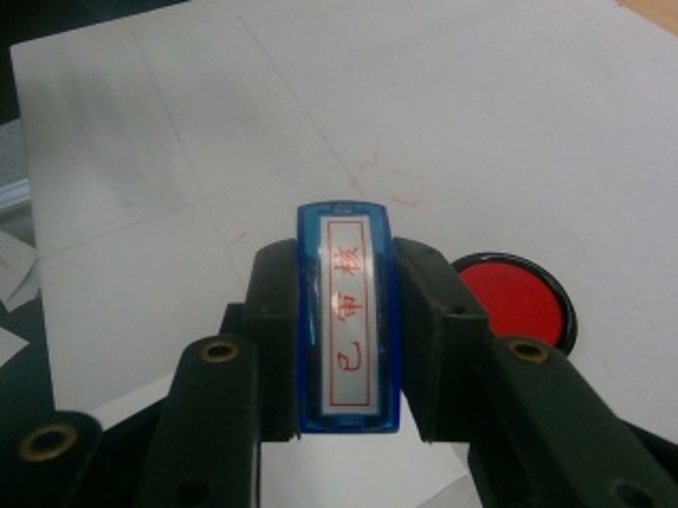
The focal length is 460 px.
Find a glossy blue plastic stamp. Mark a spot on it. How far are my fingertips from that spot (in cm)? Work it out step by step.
Where the fingertips would meet: pixel (339, 279), depth ≈ 11.2 cm
Glossy blue plastic stamp: pixel (349, 368), depth ≈ 8.3 cm
Forward = object depth − fingertip depth = 8.3 − 11.2 = -2.9 cm
Right of the fingertips ≈ -0.1 cm
Down from the fingertips ≈ 1.4 cm
Total distance = √(forward² + right² + down²) = √((-2.9)² + (-0.1)² + 1.4²) = 3.2 cm
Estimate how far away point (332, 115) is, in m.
0.336
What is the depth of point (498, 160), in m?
0.302
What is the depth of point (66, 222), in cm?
29.5
